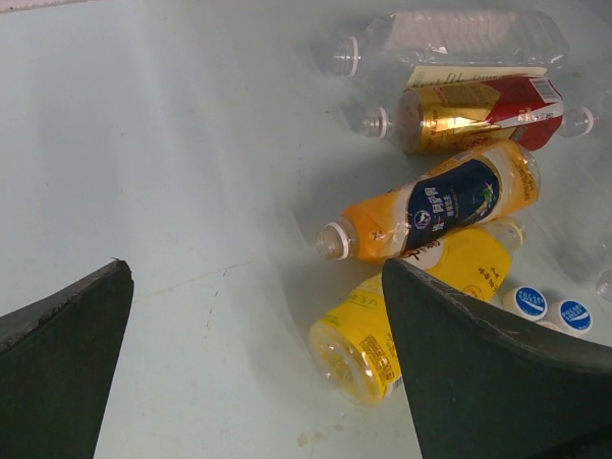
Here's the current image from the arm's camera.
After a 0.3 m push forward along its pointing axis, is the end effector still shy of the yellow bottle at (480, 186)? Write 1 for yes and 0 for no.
0
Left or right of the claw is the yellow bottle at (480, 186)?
right
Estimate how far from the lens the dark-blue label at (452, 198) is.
0.36 m
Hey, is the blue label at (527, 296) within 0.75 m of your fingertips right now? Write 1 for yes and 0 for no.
1
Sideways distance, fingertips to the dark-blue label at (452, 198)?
right by 0.16 m
